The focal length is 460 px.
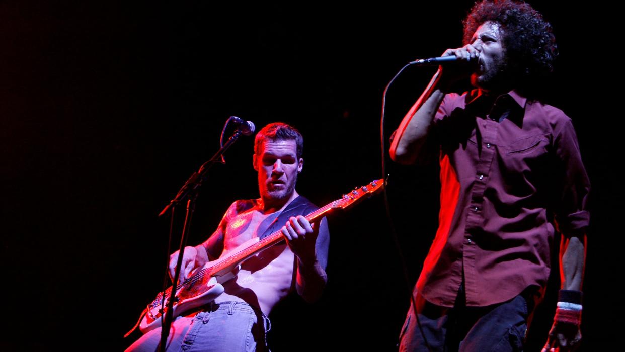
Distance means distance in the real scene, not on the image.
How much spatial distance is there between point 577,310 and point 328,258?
2435 millimetres

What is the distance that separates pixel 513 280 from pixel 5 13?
5.27 m

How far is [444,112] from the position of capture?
2.19m

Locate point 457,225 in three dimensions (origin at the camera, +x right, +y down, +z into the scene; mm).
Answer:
(606, 206, 1914)

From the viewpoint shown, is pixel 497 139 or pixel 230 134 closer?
pixel 497 139

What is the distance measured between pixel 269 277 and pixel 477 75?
1884mm

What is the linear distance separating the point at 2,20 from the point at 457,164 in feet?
16.0

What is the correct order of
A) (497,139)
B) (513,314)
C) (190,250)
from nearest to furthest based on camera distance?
1. (513,314)
2. (497,139)
3. (190,250)

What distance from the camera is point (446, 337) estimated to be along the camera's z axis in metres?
1.82

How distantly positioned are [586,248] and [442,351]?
79cm

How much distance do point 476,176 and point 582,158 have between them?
207 centimetres

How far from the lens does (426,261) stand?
2012mm

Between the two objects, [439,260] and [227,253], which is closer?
[439,260]

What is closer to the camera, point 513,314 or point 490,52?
point 513,314

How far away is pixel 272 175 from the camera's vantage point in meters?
3.69

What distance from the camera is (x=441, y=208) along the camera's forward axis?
212 centimetres

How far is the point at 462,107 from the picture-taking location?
7.23ft

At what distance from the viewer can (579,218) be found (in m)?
1.97

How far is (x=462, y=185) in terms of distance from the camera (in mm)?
1970

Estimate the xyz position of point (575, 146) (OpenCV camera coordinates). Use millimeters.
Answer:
(1164, -130, 2020)

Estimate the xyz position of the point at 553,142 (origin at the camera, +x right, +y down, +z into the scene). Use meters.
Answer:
(1.07, -0.15, 2.03)

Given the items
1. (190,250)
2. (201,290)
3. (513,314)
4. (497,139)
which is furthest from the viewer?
(190,250)

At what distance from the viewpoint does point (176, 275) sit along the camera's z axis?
2.28 m
